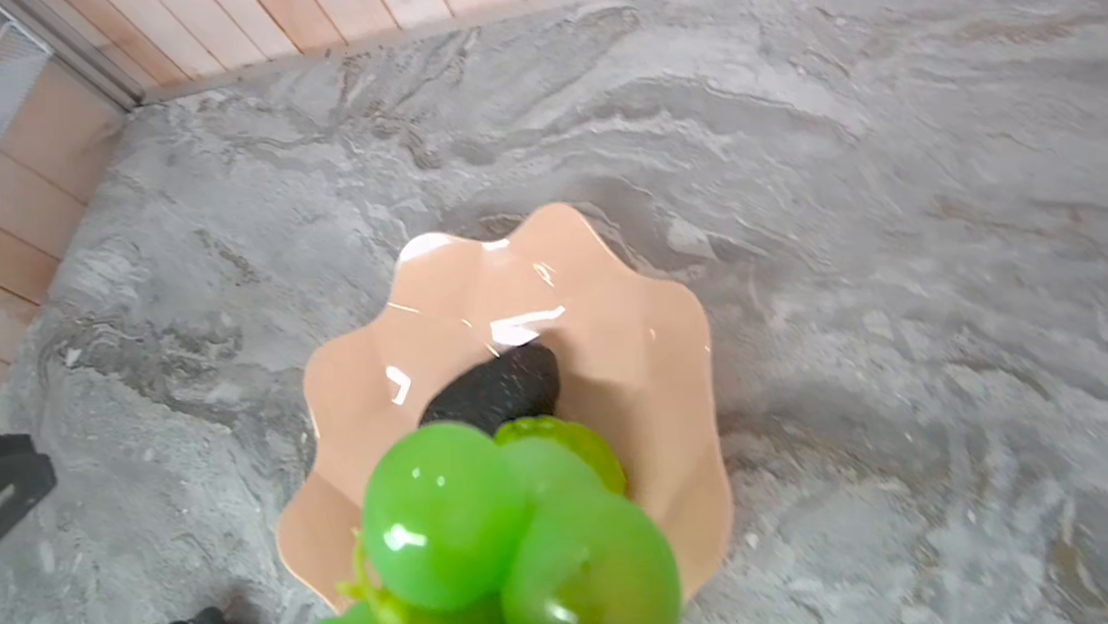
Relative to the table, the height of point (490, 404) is 5.7 cm.
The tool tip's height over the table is 27.8 cm.
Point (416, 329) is 3.8 cm above the table.
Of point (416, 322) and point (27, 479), point (416, 322) is lower.
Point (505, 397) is 5.6 cm above the table.
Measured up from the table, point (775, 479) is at 0.0 cm.
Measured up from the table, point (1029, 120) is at 0.0 cm.
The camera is 37.3 cm above the table.
